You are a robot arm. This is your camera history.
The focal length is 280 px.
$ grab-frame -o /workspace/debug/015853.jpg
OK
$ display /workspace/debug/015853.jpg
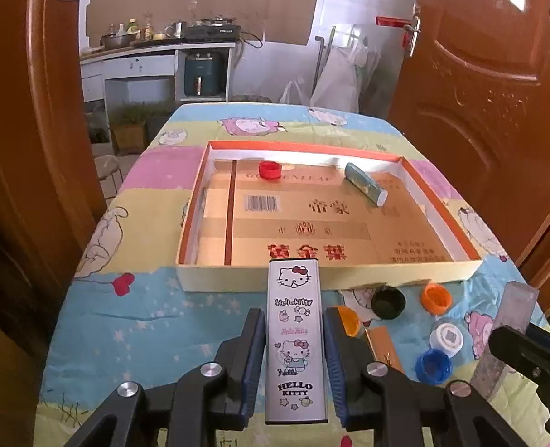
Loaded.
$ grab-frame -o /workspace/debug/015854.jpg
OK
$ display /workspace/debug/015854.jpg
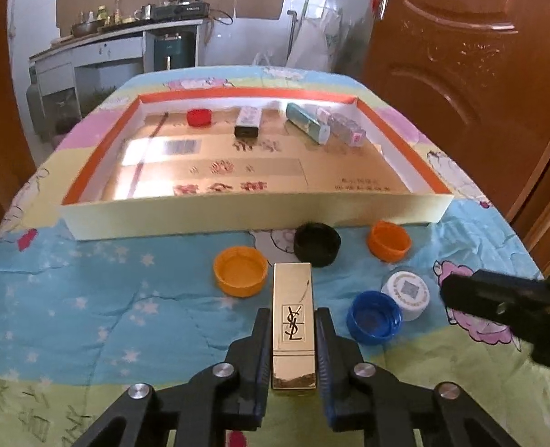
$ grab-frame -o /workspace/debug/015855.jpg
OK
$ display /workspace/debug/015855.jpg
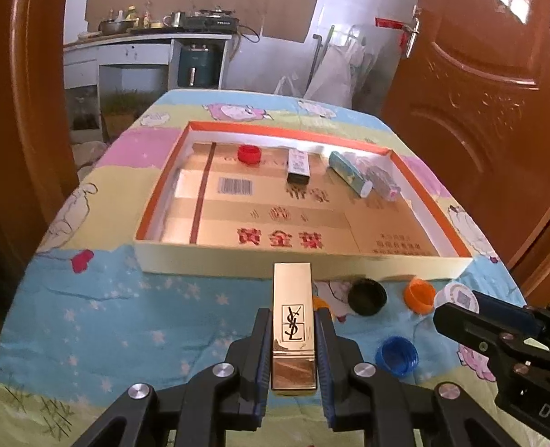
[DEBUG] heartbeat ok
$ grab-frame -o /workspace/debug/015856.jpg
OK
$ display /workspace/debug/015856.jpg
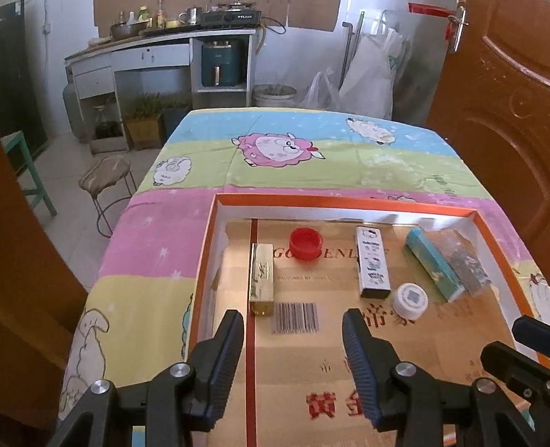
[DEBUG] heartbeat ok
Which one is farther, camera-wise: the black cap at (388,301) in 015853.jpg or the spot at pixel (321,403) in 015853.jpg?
The black cap at (388,301) in 015853.jpg.
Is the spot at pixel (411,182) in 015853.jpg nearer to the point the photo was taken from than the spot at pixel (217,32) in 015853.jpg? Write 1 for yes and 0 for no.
1
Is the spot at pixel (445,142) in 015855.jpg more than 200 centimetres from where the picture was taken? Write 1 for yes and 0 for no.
0
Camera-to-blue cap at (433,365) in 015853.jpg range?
17.3 centimetres.
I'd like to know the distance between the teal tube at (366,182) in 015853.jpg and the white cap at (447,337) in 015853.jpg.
21.9 centimetres.
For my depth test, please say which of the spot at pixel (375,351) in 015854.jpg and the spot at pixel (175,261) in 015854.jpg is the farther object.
The spot at pixel (175,261) in 015854.jpg.
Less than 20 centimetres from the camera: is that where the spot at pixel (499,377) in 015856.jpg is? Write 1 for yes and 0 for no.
1
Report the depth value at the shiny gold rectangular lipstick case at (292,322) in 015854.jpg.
11.0 centimetres.
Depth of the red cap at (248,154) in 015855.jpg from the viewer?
33.1 centimetres.
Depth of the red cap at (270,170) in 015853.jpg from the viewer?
37.7 centimetres.
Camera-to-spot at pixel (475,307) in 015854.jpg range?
10.1 centimetres.
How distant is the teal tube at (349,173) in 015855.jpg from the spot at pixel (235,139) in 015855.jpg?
15.9 centimetres.
